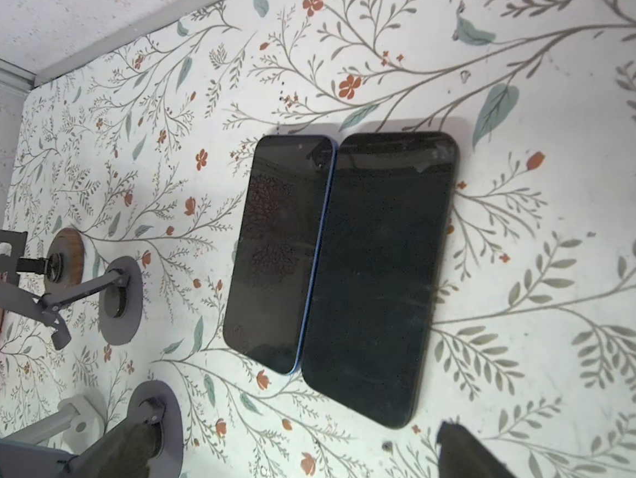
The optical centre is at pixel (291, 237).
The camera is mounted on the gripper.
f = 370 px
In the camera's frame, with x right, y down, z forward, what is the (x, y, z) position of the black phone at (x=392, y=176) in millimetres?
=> (56, -30, 206)
